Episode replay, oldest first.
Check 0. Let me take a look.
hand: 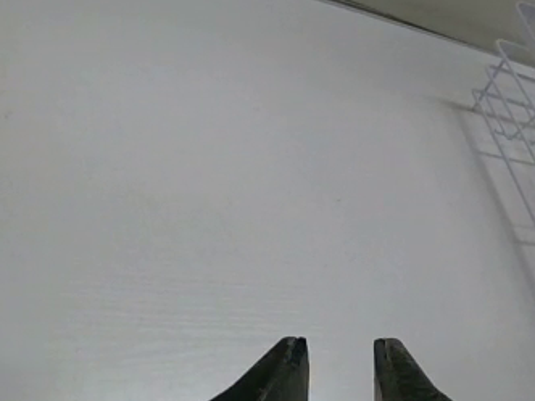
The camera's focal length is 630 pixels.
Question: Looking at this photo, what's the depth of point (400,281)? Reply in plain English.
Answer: Somewhere near 45.6 cm.

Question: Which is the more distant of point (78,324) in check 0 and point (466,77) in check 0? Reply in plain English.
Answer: Point (466,77) in check 0 lies farther out.

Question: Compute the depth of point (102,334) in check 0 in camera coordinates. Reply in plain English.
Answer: 34.6 cm or so.

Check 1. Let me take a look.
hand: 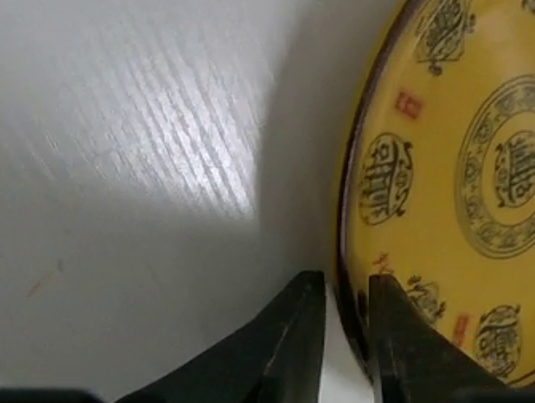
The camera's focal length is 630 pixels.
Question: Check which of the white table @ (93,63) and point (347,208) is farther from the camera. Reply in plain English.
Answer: The farther one is point (347,208).

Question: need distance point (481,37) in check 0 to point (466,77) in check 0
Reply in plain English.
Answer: ~12.4 cm

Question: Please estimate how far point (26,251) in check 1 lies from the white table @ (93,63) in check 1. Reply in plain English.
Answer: About 3.5 cm.

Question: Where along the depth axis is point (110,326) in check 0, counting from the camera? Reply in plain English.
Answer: Maybe 35.1 cm.

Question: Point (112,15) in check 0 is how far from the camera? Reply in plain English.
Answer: Somewhere near 52.0 cm.

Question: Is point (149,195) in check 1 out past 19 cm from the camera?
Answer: no

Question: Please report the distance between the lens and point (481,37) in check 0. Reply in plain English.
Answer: Approximately 79.1 cm.

